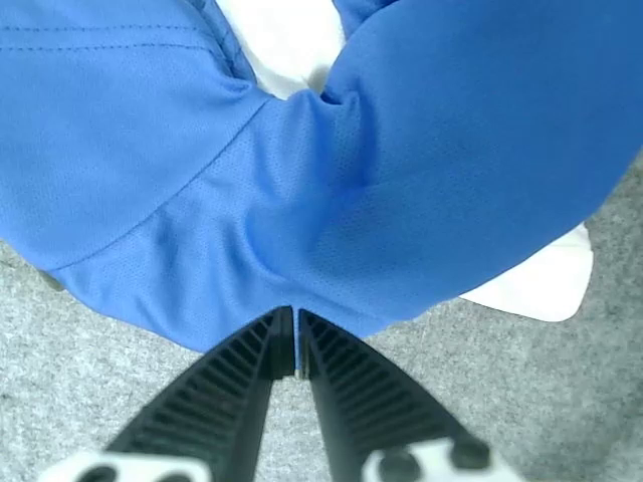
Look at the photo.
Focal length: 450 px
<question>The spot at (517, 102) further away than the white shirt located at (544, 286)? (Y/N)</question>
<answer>N</answer>
